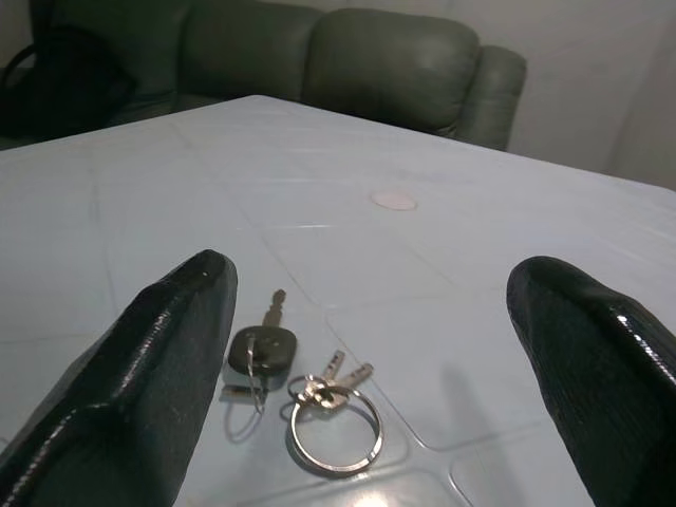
(1) between point (389, 378) and point (279, 166) which is further from camera
Solution: Point (279, 166)
(2) Less than 30 cm between the lens and point (417, 189)? Write 1 for yes and 0 for no.
Solution: 0
(3) How much extra depth does point (317, 354) have over point (584, 311)?
Solution: Around 15.4 cm
(4) Let me know the depth of point (232, 170).
Solution: Around 47.4 cm
(5) How far does point (191, 407) lie from the point of view of this shot?
Solution: Around 7.5 cm
